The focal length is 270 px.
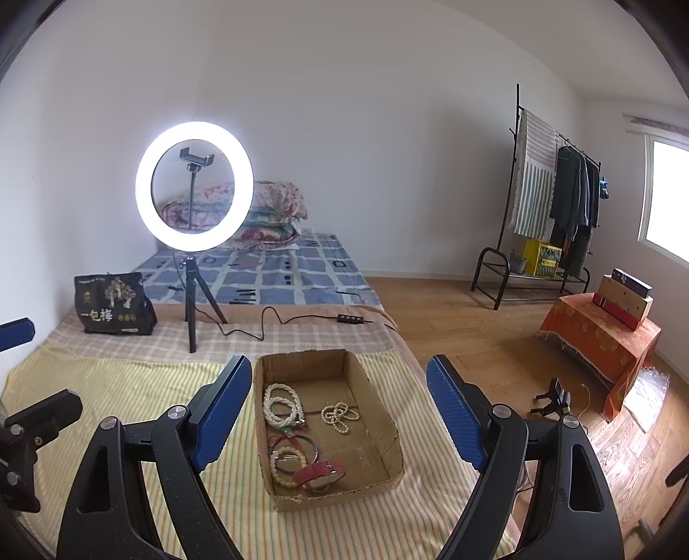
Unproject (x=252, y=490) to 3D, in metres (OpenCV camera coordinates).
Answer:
(-0.112, 0.264, 0.256)

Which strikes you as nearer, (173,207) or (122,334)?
(122,334)

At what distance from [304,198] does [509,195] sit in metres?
1.426

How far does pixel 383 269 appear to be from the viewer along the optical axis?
194.8 centimetres

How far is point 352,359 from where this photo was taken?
45.4 centimetres

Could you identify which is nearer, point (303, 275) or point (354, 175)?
point (303, 275)

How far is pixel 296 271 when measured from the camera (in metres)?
1.041

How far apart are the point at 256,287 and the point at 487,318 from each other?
1.383 metres

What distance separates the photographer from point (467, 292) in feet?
6.093

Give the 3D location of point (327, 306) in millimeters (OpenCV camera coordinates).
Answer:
(-31, 58, 754)

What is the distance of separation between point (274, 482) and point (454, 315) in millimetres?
1461

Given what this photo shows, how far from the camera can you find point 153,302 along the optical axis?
2.179 feet

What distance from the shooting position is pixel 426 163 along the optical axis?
165.4 cm

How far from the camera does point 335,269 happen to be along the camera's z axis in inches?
44.47

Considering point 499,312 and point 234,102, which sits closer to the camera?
point 234,102

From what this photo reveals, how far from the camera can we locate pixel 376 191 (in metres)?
1.703

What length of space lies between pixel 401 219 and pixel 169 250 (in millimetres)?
1494

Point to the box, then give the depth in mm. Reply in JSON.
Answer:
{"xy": [383, 415], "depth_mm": 342}
